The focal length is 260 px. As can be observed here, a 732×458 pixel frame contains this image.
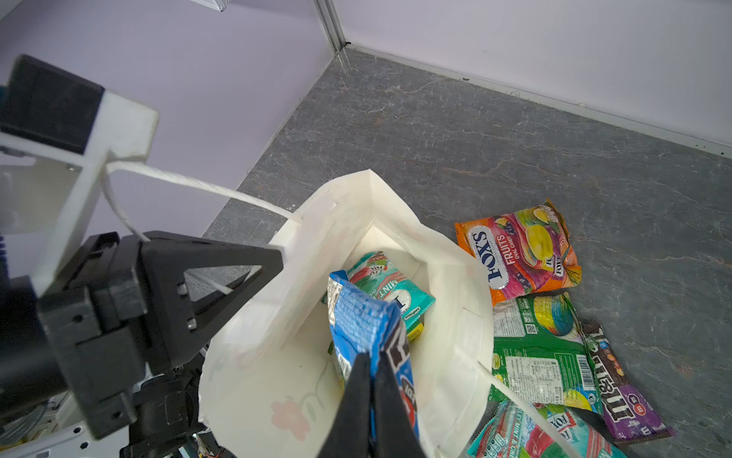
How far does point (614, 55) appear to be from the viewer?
0.395 m

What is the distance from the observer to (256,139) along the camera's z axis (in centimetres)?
63.2

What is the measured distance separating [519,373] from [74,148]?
1.436 ft

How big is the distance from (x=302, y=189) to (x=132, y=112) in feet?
1.444

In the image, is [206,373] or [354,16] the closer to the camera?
[206,373]

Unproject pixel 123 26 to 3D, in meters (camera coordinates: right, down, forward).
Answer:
(-0.372, -0.272, 0.386)

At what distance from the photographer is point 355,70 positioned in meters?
0.648

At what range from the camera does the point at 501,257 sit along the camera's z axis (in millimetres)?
385

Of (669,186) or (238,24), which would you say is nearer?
(669,186)

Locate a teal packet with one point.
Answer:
[392, 289]

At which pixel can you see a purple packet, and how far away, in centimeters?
(622, 396), 30.8 centimeters

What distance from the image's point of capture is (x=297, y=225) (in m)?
0.201

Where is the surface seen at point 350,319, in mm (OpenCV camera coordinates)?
(-6, 31, 87)

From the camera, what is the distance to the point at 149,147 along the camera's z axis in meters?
0.131

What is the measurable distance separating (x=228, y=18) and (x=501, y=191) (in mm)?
594

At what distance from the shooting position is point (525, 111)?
491 mm

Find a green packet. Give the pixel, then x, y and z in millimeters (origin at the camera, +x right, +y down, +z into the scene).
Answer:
[538, 357], at (214, 163, 326)

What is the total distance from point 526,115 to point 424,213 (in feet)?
0.859

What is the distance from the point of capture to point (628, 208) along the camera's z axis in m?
0.394

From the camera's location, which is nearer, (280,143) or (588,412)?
(588,412)

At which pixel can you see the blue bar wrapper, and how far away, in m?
[357,317], 0.085 m
